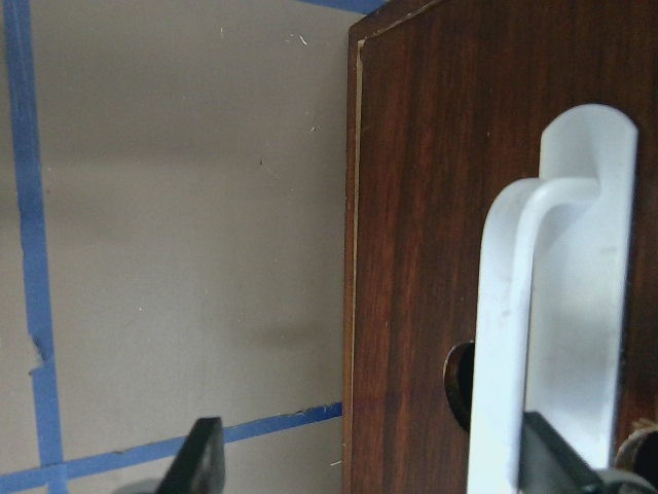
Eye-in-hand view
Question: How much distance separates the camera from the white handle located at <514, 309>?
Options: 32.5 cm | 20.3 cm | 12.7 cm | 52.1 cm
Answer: 12.7 cm

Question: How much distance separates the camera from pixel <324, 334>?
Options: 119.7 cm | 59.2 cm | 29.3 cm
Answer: 29.3 cm

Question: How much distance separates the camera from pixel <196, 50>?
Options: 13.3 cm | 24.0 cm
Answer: 24.0 cm

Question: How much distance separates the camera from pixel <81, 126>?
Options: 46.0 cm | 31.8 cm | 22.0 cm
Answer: 22.0 cm

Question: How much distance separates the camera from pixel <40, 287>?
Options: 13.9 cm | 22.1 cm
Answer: 22.1 cm

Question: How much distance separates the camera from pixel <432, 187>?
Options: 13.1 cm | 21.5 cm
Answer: 21.5 cm

